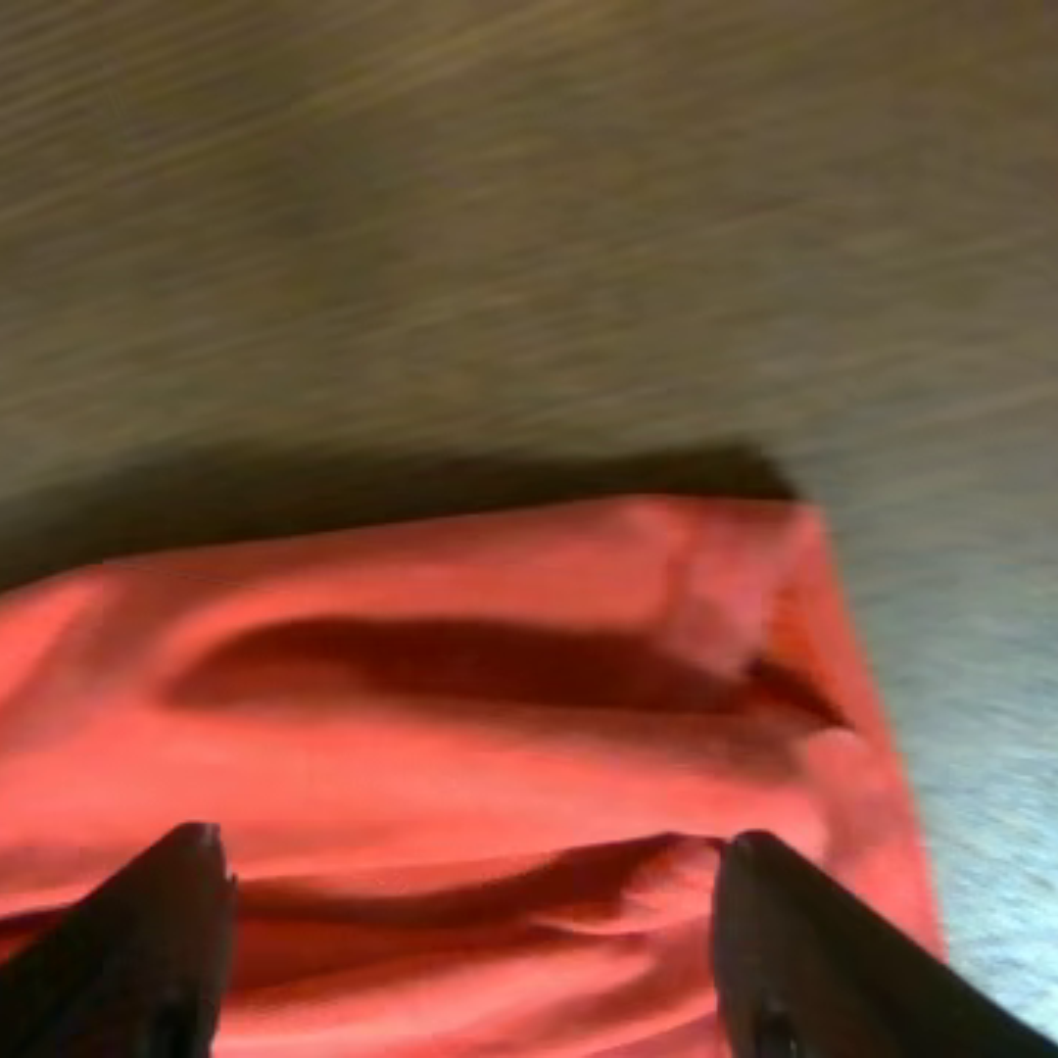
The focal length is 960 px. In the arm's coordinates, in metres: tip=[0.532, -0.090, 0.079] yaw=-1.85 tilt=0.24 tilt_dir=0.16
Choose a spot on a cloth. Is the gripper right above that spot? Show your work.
Cloth: at (474, 709)
Where the gripper would land: (514, 645)
Offset right in the image ~ -0.006 m
Offset up in the image ~ -0.010 m
Image right, in the arm's axes = (cos(yaw), sin(yaw)) = (cos(-1.85), sin(-1.85)) = (-0.276, -0.961)
Image up, in the arm's axes = (-sin(yaw), cos(yaw)) = (0.961, -0.276)
Move = offset right * image right + offset up * image up = -0.006 * (-0.276, -0.961) + (-0.010) * (0.961, -0.276) = (-0.008, 0.009) m
Goal = tip + move = (0.532, -0.090) + (-0.008, 0.009) = (0.524, -0.081) m
Length of the move = sqrt((-0.008)**2 + 0.009**2) = 0.012 m
Lined up (within 0.02 m)? 0.012 < 0.02, so yes
